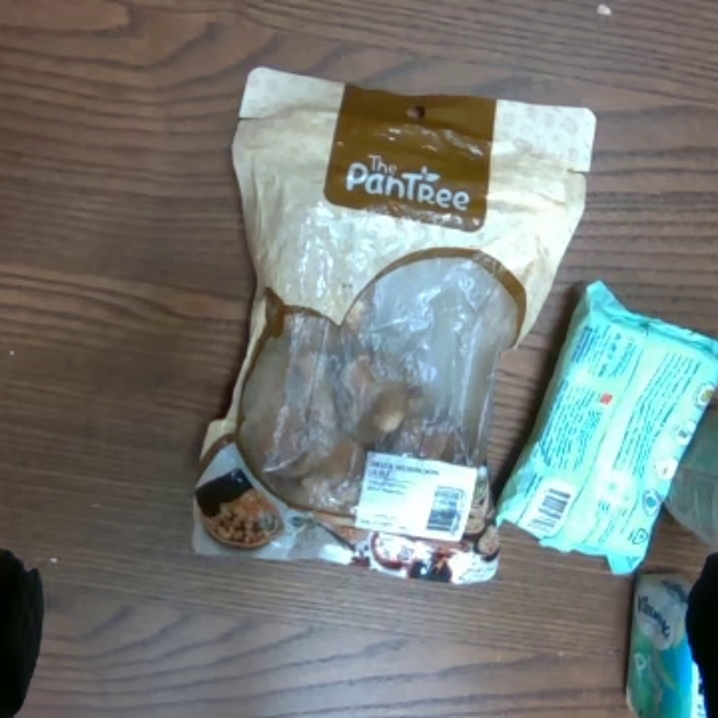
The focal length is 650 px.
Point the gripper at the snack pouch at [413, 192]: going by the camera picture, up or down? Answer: Up, toward the snack pouch at [413, 192].
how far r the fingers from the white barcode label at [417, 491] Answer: roughly 19.4 cm
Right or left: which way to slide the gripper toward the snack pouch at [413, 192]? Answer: I'm going with right.
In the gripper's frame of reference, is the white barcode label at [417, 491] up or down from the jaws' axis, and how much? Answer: Move 10.5 cm down.
